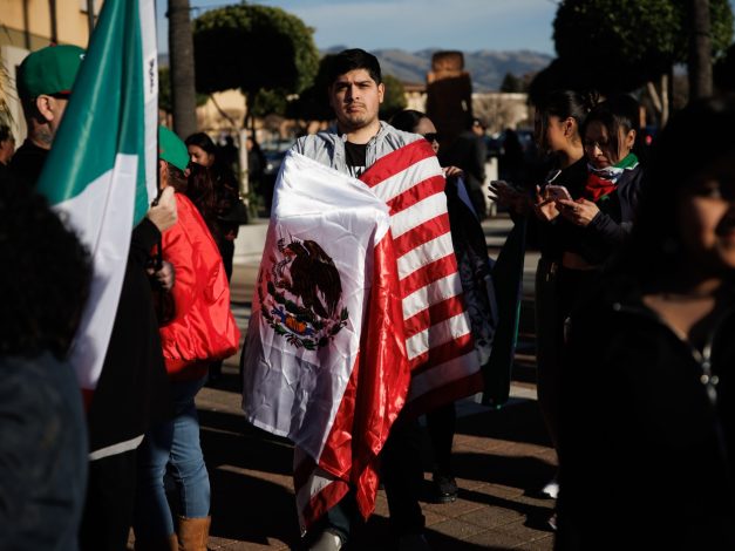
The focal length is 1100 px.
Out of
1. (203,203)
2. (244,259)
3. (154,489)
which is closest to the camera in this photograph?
(154,489)

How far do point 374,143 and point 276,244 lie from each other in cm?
59

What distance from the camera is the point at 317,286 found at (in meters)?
4.30

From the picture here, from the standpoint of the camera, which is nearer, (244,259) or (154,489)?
(154,489)

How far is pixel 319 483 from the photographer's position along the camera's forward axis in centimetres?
429

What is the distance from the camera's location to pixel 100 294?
9.35ft

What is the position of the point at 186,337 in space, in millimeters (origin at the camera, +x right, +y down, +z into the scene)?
(-627, 214, 3827)

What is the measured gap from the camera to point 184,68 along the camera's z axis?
42.8 feet

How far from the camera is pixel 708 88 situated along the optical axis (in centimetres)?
1349

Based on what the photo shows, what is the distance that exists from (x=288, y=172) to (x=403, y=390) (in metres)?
0.99

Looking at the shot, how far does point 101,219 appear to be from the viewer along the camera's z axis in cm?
289

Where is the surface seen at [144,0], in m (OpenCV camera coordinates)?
(-0.63, -0.78, 3.14)

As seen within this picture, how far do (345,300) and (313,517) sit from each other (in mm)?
853

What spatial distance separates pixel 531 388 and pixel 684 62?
22.1m

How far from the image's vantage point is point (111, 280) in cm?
285

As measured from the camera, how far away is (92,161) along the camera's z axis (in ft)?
9.48

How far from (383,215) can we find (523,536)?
4.79 feet

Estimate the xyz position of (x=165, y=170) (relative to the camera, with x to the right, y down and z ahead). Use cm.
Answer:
(-74, -38, 402)

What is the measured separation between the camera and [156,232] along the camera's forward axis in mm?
3217

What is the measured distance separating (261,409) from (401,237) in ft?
2.92

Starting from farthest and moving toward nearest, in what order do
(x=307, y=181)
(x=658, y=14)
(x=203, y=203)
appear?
1. (x=658, y=14)
2. (x=203, y=203)
3. (x=307, y=181)

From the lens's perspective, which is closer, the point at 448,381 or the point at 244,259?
the point at 448,381
